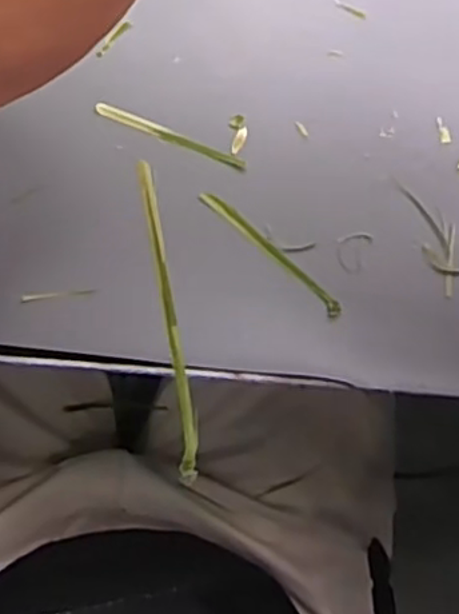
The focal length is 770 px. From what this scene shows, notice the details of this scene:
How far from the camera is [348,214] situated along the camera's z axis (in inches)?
11.26

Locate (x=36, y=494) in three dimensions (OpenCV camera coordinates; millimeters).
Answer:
(-129, 124, 518)

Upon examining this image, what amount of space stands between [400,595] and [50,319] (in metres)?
1.05

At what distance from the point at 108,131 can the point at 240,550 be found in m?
0.33

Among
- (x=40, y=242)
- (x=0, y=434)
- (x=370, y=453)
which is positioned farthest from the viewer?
(x=370, y=453)

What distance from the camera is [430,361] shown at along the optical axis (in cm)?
28.4

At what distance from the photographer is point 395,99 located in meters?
0.29

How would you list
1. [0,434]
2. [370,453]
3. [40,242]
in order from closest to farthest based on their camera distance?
[40,242] → [0,434] → [370,453]

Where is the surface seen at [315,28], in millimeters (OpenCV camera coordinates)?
(32, -104, 281)

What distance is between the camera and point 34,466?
52.5 cm

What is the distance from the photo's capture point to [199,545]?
51.3 centimetres

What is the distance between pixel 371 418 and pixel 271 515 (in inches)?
4.33

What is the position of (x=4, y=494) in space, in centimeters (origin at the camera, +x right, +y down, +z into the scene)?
(-14.9, 12.3, 51.3)

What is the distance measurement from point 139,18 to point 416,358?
159 millimetres

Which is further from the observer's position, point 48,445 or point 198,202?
point 48,445

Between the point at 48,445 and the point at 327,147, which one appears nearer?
the point at 327,147

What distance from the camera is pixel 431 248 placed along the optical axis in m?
0.29

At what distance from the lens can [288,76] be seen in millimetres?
280

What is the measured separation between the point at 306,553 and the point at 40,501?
0.18 metres

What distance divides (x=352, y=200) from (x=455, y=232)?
40 mm

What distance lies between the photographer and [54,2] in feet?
0.46

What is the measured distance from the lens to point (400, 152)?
0.947 feet

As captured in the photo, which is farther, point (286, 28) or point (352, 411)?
point (352, 411)
